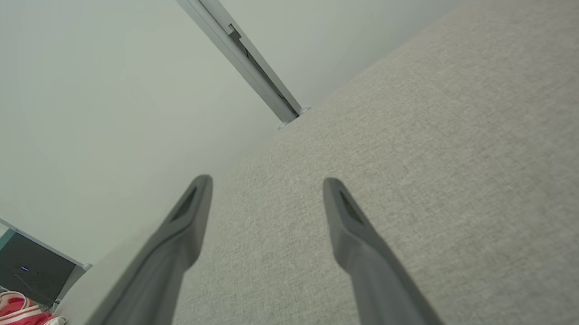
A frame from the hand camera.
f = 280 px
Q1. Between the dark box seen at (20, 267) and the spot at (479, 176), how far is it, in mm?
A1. approximately 2213mm

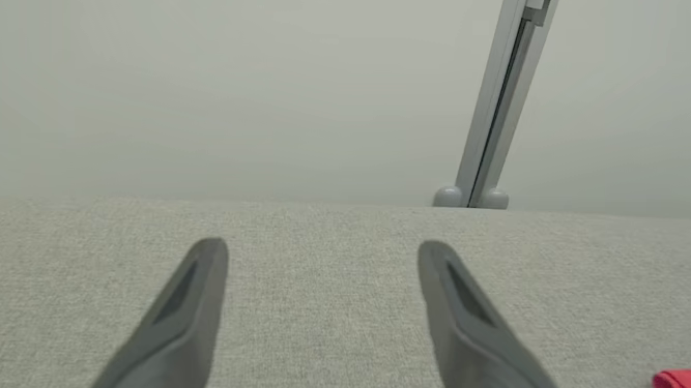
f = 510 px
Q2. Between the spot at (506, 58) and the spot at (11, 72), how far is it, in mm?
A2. approximately 603mm

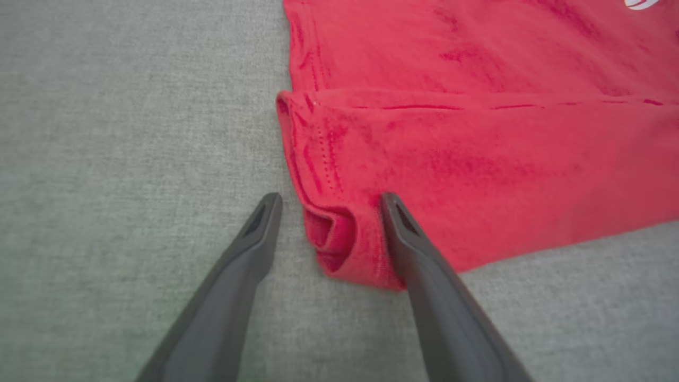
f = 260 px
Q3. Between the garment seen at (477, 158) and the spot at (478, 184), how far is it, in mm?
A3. approximately 11mm

